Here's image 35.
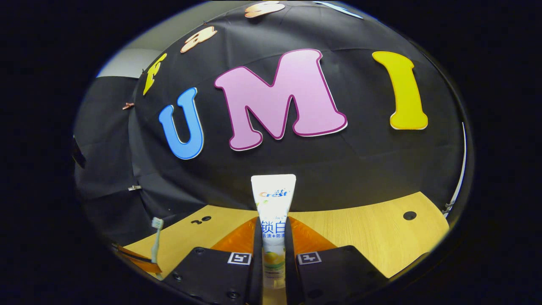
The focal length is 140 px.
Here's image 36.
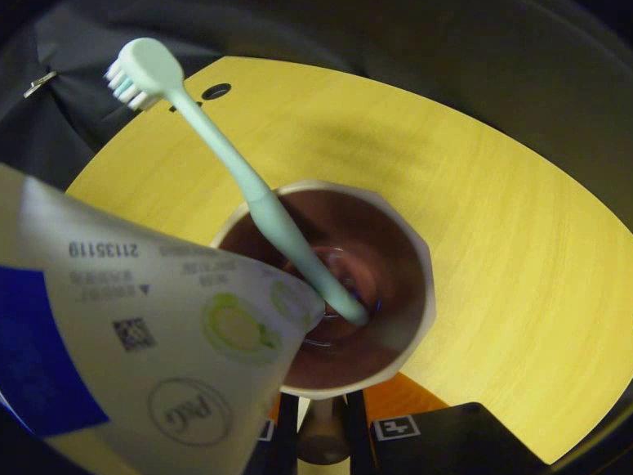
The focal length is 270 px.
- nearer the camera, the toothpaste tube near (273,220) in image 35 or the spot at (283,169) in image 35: The toothpaste tube near (273,220) in image 35
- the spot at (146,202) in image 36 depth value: 0.289 meters
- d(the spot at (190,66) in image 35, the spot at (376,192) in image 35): 0.937 meters
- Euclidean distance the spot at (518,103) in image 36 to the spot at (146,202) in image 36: 0.489 meters
